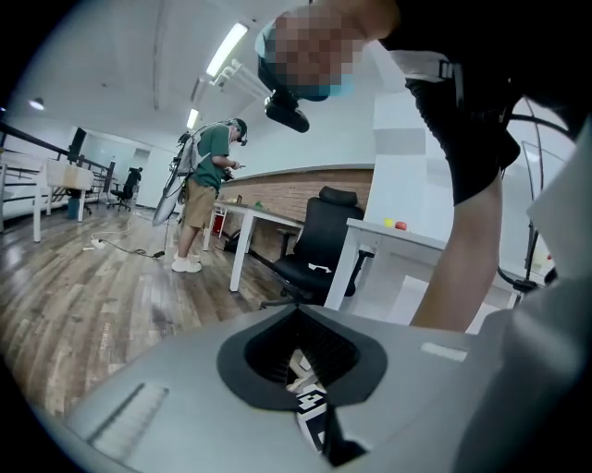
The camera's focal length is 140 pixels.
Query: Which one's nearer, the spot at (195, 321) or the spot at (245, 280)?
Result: The spot at (195, 321).
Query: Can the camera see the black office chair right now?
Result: Yes.
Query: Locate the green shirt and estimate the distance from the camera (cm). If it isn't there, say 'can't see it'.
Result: (211, 176), 108.9 centimeters
